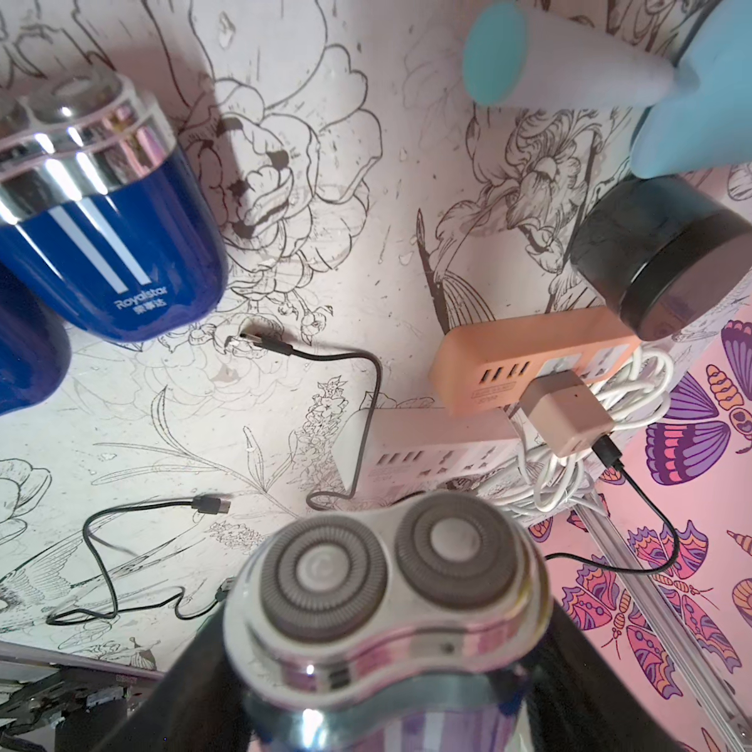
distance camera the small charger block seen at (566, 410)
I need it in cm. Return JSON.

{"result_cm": 27.0}

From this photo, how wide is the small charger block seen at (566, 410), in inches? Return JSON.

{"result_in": 1.8}

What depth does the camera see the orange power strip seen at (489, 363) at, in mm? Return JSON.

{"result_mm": 249}

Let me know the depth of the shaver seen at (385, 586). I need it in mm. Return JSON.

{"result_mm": 66}

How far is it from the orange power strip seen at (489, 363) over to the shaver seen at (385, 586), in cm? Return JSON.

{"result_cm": 19.5}

